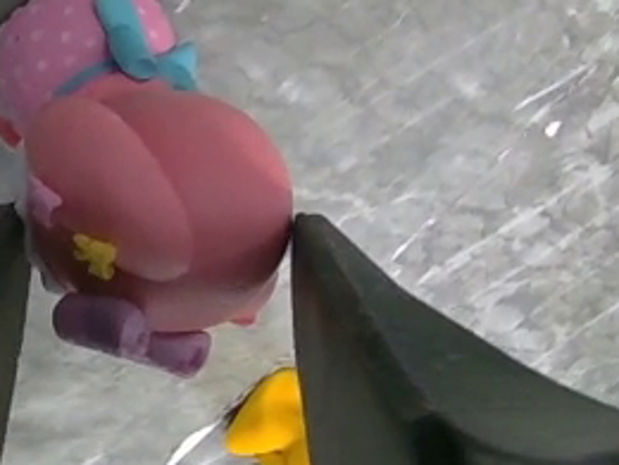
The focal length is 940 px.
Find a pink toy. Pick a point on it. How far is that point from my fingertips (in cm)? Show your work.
Where the fingertips would meet: pixel (157, 227), depth ≈ 14.9 cm
Pink toy: pixel (158, 199), depth ≈ 12.7 cm
Ahead = object depth − fingertip depth = 12.7 − 14.9 = -2.2 cm
Right of the fingertips ≈ 0.1 cm
Down from the fingertips ≈ -0.6 cm
Distance = √(ahead² + right² + down²) = √((-2.2)² + 0.1² + (-0.6)²) = 2.3 cm
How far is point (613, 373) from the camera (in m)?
0.423
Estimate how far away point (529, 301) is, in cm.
33.3
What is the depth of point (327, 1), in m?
0.195
